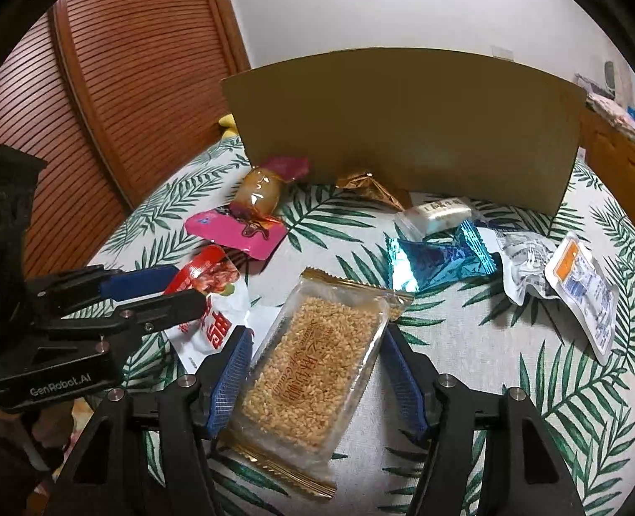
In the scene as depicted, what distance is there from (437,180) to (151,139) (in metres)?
0.837

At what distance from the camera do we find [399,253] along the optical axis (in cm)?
15.0

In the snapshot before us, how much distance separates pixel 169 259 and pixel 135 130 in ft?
2.246

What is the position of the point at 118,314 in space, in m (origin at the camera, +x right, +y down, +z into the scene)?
(-0.094, 0.026, 0.093)

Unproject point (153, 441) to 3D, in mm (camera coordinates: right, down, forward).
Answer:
(-90, 100, 92)

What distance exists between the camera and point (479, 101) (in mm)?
126

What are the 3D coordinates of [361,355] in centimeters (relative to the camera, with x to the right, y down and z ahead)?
(1.9, 4.2, 10.3)

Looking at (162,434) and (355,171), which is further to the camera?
(355,171)

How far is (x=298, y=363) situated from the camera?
0.106 meters

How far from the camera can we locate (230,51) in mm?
823

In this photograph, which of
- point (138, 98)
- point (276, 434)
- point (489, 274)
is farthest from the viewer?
point (138, 98)

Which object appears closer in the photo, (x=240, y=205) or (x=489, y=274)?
(x=489, y=274)

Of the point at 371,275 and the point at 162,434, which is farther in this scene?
the point at 371,275

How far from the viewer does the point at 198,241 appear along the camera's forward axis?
21.7 centimetres

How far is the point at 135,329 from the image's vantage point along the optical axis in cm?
9.6

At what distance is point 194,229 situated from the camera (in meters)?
0.180

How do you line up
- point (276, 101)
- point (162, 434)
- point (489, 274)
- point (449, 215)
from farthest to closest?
point (276, 101), point (449, 215), point (489, 274), point (162, 434)

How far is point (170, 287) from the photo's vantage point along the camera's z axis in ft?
0.477

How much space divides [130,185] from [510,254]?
861mm

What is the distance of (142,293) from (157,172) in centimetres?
73.8

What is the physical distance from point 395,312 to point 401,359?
30 mm

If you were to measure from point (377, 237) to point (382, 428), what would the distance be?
4.88 inches

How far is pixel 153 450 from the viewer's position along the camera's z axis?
0.288ft
